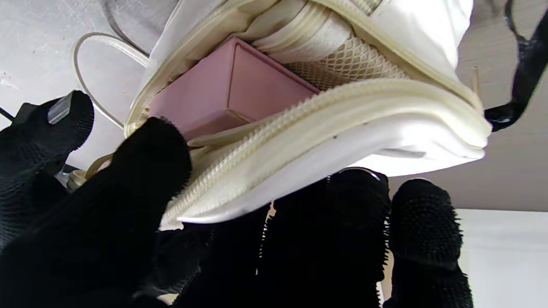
the point at [519, 166] distance to camera (cm):
33.5
depth at the point at [7, 104] (cm):
48.8
true distance the point at [57, 9] to the point at [480, 47] (cm):
35.9
camera distance the point at [543, 293] minus the point at [57, 9] (cm):
11.1
